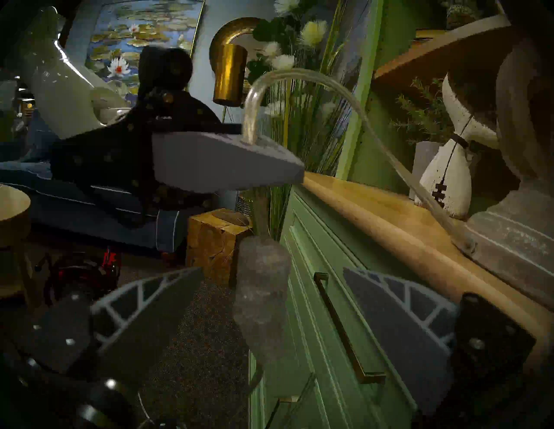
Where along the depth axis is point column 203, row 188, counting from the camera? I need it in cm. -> The camera sees point column 203, row 188 at a depth of 9.2 cm.
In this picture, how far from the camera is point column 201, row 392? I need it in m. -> In camera coordinates, point column 201, row 392 has a depth of 0.642 m.
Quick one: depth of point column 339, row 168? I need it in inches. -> Measured from the camera, point column 339, row 168 is 24.9 in away.
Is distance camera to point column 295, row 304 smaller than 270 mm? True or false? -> False.
